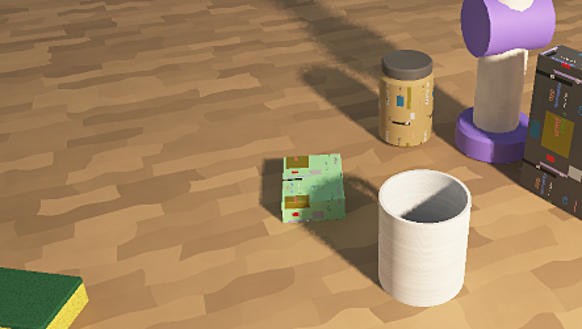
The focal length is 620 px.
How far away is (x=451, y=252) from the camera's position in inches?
21.44

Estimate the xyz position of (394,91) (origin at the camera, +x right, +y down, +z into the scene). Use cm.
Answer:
(12.7, -9.0, 75.3)

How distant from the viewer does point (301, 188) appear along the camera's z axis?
0.70 metres

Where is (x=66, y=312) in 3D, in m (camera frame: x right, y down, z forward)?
(-0.191, 0.127, 0.591)

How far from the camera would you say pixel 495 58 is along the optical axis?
696 mm

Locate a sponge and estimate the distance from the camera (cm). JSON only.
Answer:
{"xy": [16, 308], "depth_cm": 58.2}

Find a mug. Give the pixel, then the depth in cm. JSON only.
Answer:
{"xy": [423, 249], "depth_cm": 53.8}

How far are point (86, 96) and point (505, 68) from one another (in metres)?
0.62

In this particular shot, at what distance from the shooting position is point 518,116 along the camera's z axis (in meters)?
0.75

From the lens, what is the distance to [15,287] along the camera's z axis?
604 mm

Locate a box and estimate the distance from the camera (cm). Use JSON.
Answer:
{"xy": [578, 131], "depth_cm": 61.0}

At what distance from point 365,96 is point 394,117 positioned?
15.8cm

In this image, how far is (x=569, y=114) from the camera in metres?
0.61

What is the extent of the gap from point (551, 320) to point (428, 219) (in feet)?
0.48

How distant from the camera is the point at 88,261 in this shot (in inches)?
26.39

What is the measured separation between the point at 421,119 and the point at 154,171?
13.13 inches

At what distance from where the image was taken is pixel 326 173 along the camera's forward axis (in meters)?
0.72
